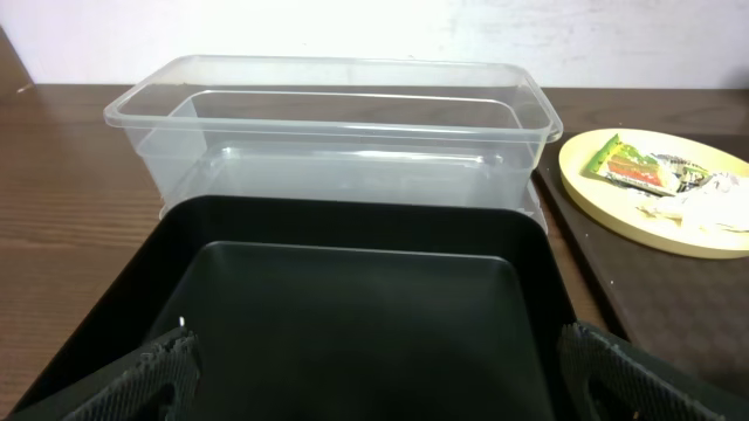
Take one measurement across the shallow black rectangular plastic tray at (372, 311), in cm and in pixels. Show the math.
Actual span ≈ 26.9 cm
Edges: (95, 305), (573, 313)
Span in pixels = √((573 - 95)² + (313 - 305)²) = 478 px
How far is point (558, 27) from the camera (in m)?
0.517
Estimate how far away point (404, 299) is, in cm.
26.3
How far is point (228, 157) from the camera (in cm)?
27.1
